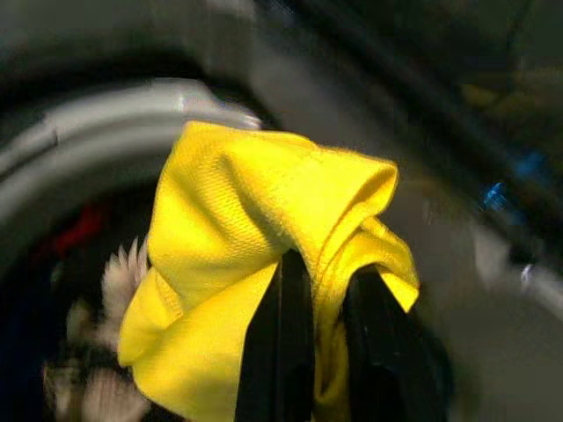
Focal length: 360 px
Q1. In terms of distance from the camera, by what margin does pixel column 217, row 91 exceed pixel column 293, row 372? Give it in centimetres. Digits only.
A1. 25.0

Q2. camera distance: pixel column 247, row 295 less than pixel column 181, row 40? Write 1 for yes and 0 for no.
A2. 1

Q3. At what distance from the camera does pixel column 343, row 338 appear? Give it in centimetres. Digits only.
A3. 8.0

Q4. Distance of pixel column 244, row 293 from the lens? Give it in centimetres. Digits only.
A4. 10.4

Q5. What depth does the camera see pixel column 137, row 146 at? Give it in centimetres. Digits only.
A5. 33.8

